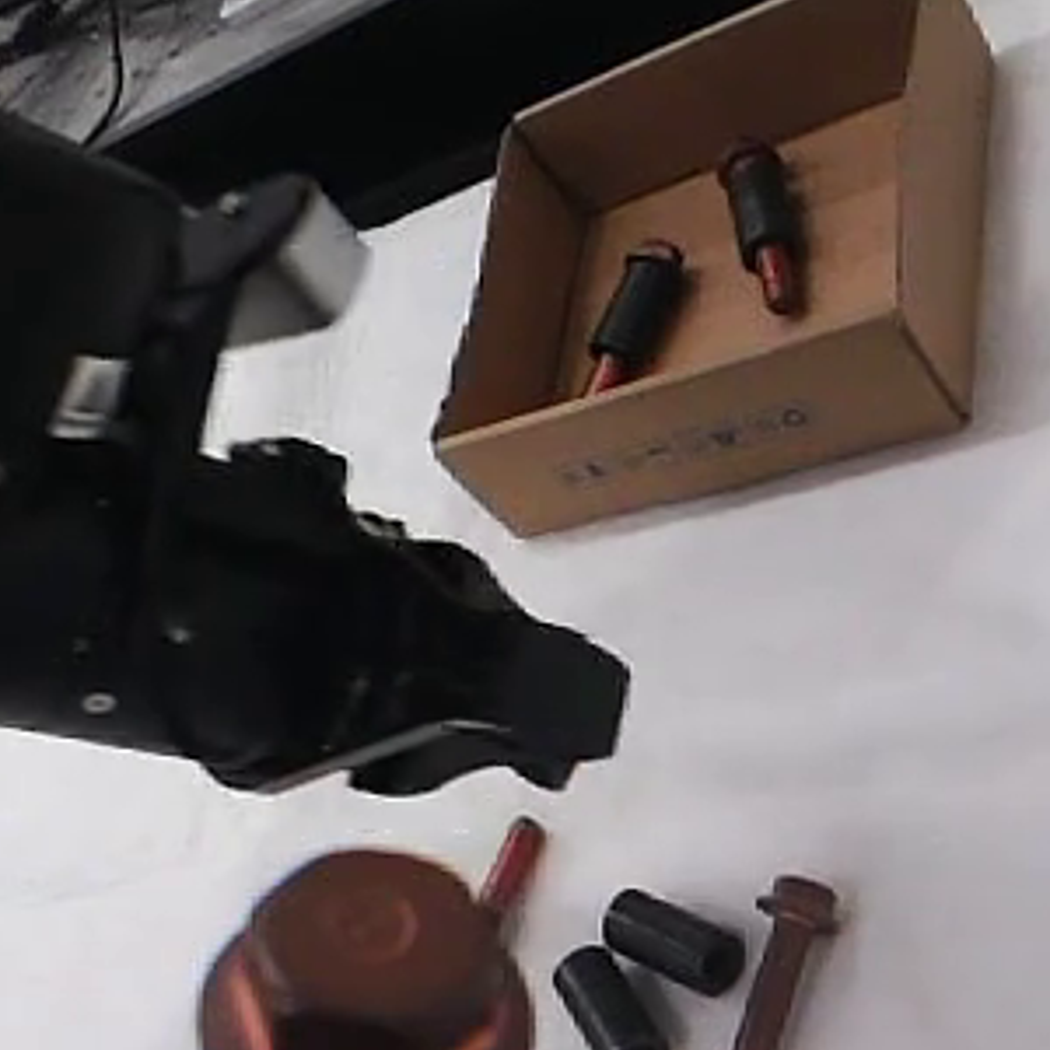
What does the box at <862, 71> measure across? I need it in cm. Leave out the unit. 16.2
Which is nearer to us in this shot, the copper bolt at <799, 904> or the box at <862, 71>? copper bolt
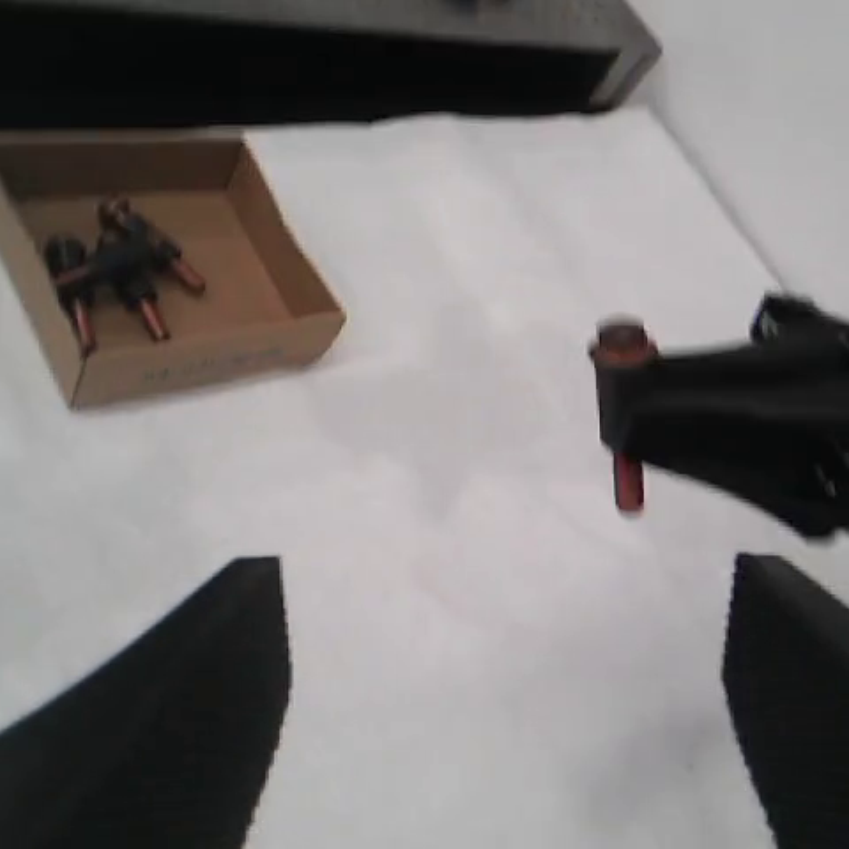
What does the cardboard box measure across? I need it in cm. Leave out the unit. 15.2
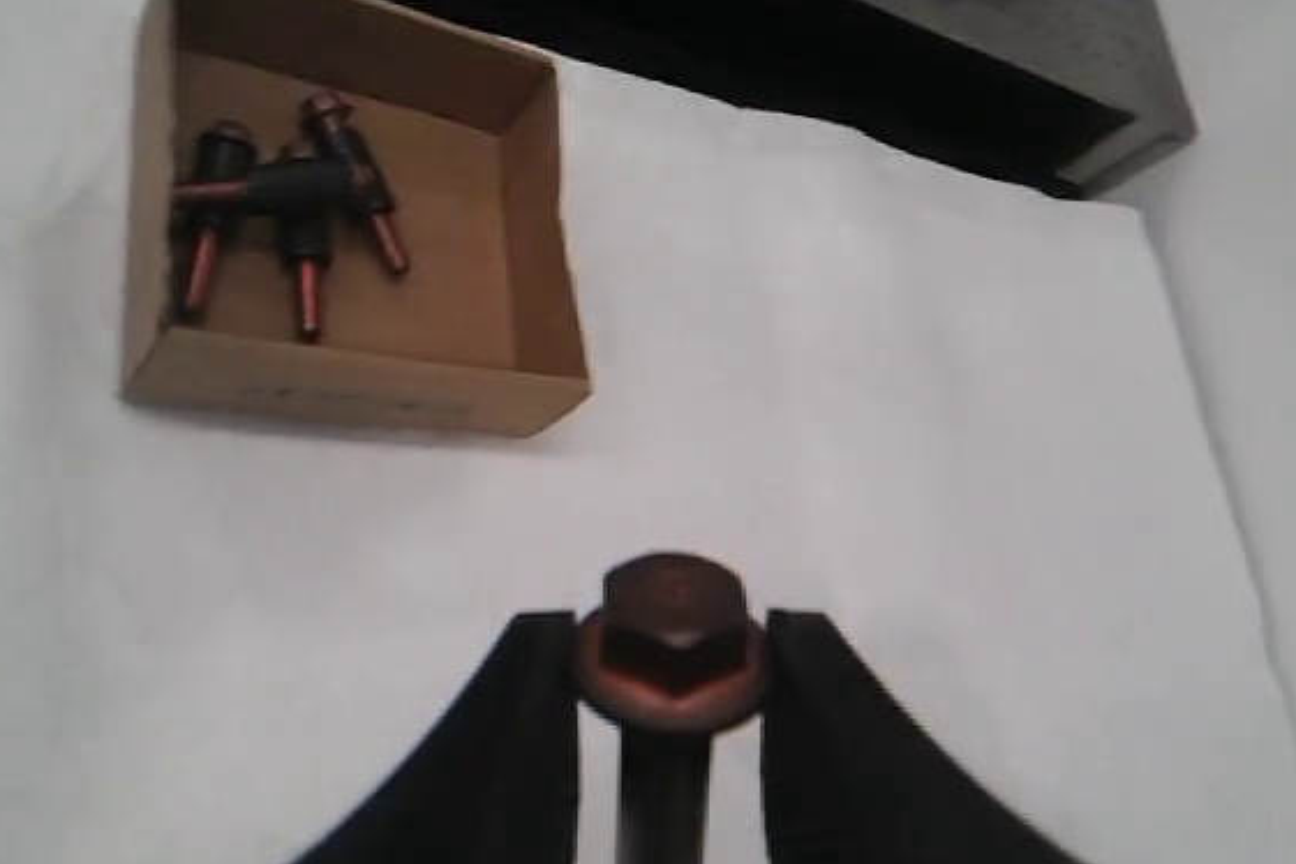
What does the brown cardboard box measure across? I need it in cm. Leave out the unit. 15.2
